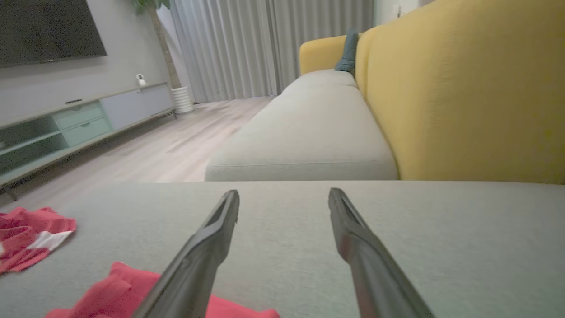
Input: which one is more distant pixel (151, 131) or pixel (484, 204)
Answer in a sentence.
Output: It's pixel (151, 131).
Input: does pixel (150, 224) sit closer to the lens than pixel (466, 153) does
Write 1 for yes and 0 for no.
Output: 1
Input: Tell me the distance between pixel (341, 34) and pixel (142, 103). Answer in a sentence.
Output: The distance is about 2.81 meters.
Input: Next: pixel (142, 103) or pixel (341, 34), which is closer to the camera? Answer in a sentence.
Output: Pretty sure it's pixel (142, 103).
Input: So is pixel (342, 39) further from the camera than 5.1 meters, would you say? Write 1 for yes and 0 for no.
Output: 0
